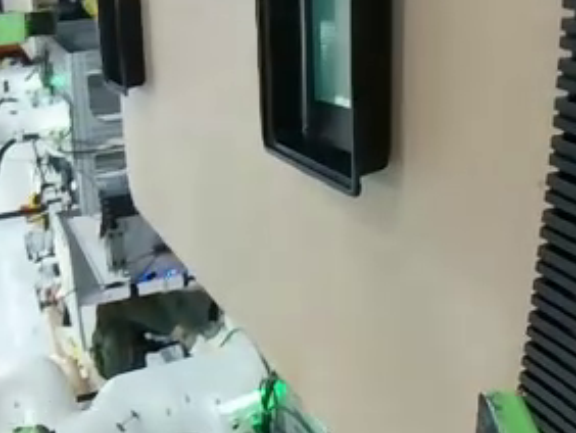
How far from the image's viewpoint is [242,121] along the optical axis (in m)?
0.653

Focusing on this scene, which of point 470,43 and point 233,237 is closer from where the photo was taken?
point 470,43

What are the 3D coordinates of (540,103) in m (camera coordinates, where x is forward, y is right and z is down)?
(0.314, 0.112, -0.051)

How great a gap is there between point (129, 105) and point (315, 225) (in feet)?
1.912

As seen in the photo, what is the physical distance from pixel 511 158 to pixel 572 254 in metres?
0.072

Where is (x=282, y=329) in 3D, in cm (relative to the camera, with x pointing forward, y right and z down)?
(64.2, -0.5, 9.9)

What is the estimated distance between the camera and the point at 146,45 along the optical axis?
2.992 feet

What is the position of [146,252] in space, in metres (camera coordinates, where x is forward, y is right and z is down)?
(3.251, -0.633, 0.158)

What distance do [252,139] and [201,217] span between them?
204mm

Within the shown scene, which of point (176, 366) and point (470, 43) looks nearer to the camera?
point (470, 43)

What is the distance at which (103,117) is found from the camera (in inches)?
100.61

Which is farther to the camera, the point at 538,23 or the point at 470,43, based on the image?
the point at 470,43

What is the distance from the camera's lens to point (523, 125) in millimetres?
327

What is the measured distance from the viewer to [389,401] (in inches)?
19.25

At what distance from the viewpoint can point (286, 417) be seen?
1.037 meters

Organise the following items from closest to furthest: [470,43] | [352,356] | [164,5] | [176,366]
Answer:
1. [470,43]
2. [352,356]
3. [164,5]
4. [176,366]

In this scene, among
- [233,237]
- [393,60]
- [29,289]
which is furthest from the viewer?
[29,289]

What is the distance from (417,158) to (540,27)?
0.123 meters

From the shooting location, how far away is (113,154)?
2.678m

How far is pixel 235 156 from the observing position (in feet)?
2.216

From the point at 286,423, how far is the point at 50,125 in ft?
6.140

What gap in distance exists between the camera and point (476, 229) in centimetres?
37.4

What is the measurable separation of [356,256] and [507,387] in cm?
16.0
